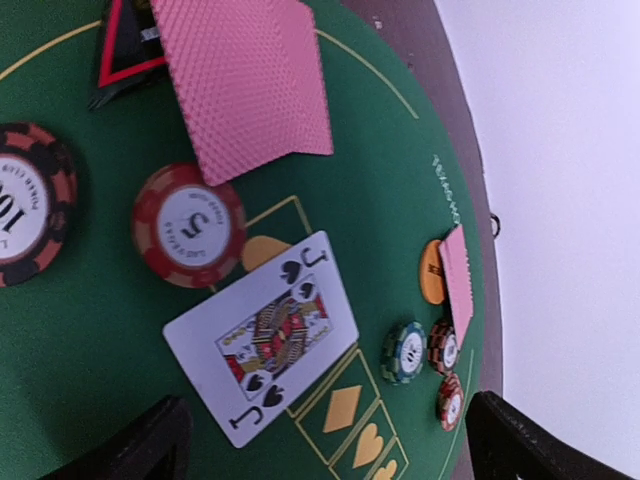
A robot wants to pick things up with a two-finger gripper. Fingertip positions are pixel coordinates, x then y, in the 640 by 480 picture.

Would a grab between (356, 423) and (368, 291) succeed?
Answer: No

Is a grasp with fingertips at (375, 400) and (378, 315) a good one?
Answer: No

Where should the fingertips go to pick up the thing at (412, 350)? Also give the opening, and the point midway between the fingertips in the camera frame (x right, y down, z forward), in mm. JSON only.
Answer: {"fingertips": [[390, 399], [408, 305]], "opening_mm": 63, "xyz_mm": [48, 74, 206]}

